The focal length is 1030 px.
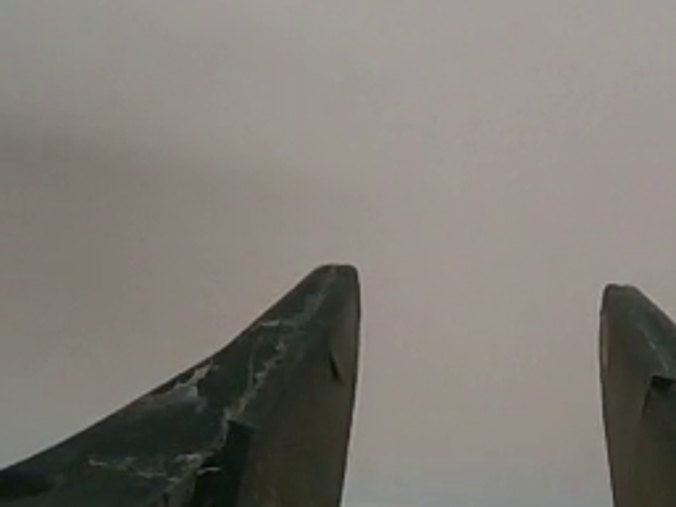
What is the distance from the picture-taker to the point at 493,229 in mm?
381

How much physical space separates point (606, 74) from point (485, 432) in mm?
191

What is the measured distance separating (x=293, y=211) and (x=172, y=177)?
1.70 inches

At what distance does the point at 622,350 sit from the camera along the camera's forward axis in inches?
4.81

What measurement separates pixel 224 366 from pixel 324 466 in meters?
0.025

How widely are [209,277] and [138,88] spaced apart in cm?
8.3

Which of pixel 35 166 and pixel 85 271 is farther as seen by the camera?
pixel 85 271

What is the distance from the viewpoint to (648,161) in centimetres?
36.9

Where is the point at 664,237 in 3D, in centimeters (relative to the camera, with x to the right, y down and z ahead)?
(13.0, -0.6, 39.8)

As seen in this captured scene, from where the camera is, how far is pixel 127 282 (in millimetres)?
374

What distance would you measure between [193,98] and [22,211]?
0.228 feet

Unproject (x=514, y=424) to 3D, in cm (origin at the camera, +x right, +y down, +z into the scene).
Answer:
(8.0, 7.7, 46.5)

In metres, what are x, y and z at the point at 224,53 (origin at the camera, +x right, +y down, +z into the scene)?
(-0.034, -0.061, 0.316)

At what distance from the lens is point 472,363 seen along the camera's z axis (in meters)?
0.431

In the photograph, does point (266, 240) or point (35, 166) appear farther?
point (266, 240)

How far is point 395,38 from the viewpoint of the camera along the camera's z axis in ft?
1.047

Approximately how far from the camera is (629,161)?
36.7 cm

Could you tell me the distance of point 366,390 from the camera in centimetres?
43.3

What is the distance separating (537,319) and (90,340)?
0.567 feet

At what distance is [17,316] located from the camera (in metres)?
0.378
